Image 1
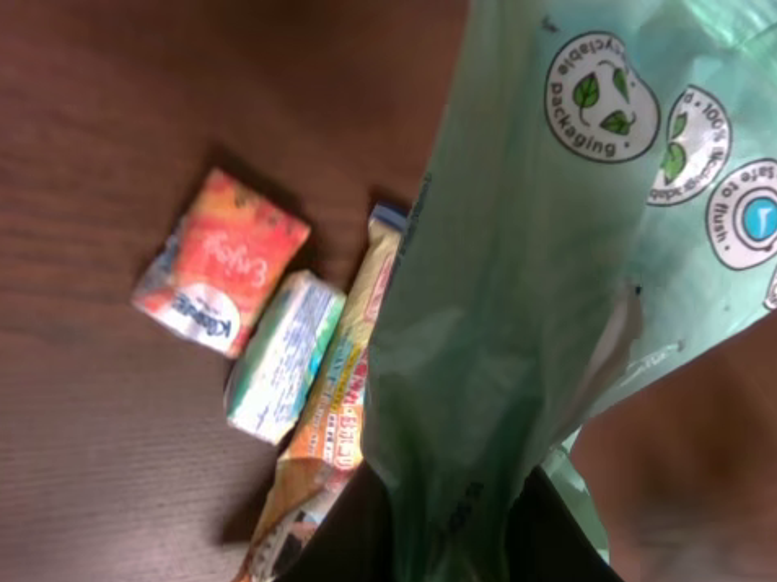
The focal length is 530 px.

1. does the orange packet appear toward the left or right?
left
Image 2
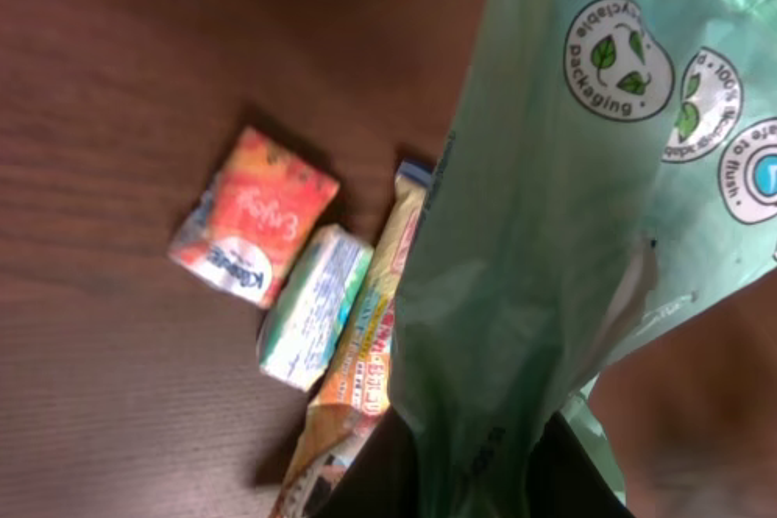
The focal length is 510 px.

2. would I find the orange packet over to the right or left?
left
